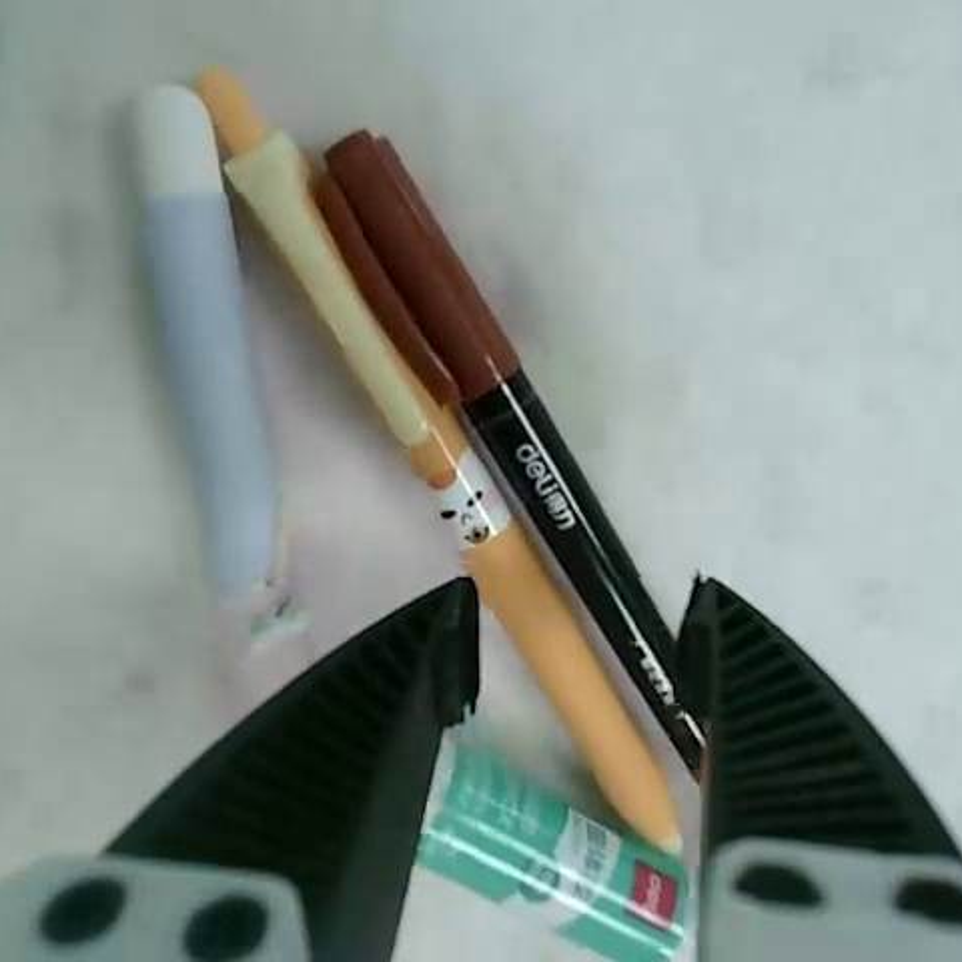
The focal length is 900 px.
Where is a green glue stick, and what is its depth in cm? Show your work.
Pixel: (504, 836)
Opposite edges: (526, 916), (578, 812)
Span in the image = sqrt((578 - 526)^2 + (916 - 812)^2) = 116 px
Actual span ≈ 2.1 cm
Depth = focal length * actual span / span in the image = 900 * 2.1 / 116 = 16.3 cm
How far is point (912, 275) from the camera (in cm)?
16.7
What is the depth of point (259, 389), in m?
0.15
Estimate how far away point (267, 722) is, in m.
0.10
